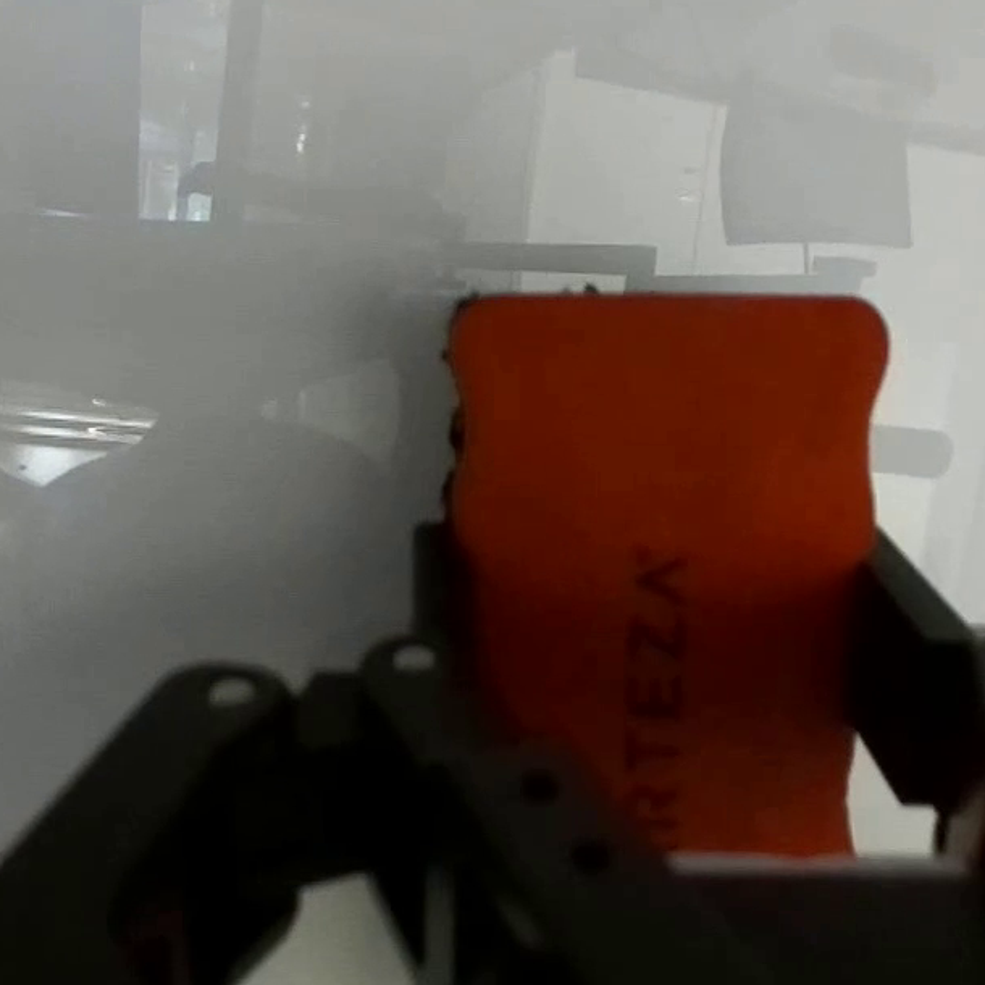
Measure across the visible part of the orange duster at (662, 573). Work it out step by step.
Real span ≈ 4.9 cm
Endpoints: (465, 568), (852, 578)
Span in pixels = √((852 - 465)² + (578 - 568)²) = 387 px
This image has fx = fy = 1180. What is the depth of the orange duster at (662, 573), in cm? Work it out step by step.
Distance from the camera = focal length × real span / span in pixels = 1180 × 4.9 / 387 = 14.9 cm
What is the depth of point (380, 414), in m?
0.173
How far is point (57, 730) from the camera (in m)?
0.162
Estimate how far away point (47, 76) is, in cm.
15.4
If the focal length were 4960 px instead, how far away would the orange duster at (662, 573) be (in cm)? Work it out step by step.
Distance from the camera = focal length × real span / span in pixels = 4960 × 4.9 / 387 = 62.8 cm
